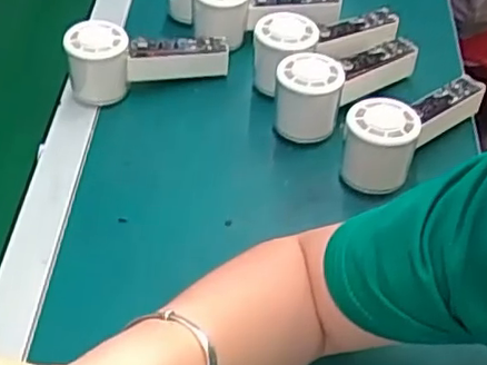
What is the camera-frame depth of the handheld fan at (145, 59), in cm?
64.7
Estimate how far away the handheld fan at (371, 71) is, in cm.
61.1
